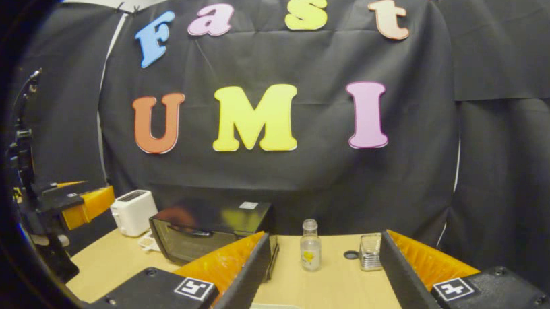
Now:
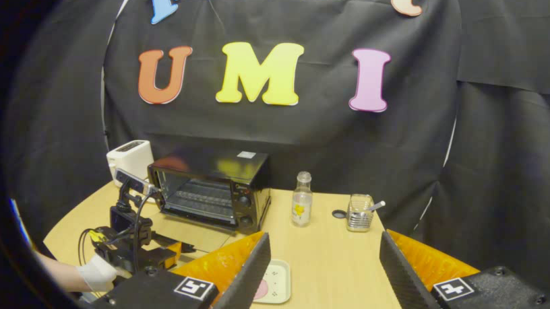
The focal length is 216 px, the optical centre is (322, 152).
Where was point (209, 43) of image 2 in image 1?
[201, 88]
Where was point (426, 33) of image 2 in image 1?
[417, 56]
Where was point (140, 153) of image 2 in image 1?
[143, 203]
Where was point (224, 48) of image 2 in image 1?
[216, 93]
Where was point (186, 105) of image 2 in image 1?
[184, 155]
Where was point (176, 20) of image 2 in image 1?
[166, 64]
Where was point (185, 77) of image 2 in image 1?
[180, 126]
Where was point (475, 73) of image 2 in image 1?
[472, 90]
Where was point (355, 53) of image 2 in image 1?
[349, 88]
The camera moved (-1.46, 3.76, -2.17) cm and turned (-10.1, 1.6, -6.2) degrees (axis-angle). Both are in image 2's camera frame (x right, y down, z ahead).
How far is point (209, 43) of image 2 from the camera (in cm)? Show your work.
Match in image 1: (201, 88)
Lens distortion: too large to triangulate
Depth by eye: about 72.9 cm
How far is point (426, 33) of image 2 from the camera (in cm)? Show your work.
Match in image 1: (417, 56)
Lens distortion: too large to triangulate
Depth by eye: about 76.0 cm
